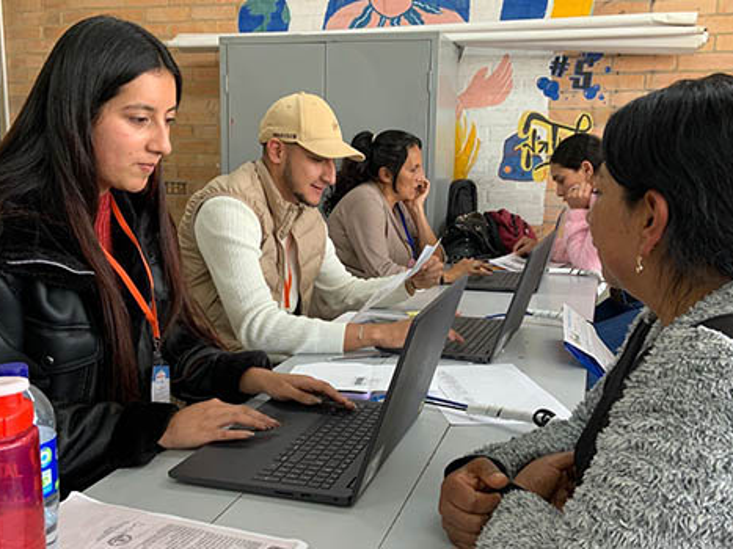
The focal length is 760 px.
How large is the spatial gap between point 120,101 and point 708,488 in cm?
112

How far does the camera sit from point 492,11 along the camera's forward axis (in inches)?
183

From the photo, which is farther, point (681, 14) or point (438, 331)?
point (681, 14)

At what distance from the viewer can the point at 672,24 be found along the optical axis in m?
4.18

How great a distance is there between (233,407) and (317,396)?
192 mm

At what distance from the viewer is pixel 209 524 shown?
95cm

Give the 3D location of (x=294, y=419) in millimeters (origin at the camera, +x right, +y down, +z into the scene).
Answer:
(-127, 255, 1327)

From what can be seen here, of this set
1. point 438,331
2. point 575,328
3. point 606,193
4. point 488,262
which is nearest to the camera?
point 606,193

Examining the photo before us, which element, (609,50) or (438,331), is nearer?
(438,331)

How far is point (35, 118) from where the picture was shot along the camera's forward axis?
4.30 feet

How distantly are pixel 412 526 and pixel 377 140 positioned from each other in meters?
2.89

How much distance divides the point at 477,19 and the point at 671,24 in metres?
1.13

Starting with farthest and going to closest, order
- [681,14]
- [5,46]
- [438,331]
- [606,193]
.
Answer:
[5,46], [681,14], [438,331], [606,193]

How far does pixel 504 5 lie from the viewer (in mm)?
4636

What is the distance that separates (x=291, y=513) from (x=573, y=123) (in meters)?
4.09

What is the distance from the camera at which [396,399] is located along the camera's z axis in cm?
104

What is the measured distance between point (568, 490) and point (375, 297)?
0.96 m

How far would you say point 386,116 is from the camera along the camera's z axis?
4351 mm

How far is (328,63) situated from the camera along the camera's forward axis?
4.40 m

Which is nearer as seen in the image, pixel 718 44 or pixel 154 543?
pixel 154 543

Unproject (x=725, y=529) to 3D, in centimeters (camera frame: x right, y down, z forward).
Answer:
(30, 21, 63)

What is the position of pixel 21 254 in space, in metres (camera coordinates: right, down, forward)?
(-0.55, -0.03, 1.20)

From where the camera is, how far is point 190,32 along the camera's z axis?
5142 millimetres
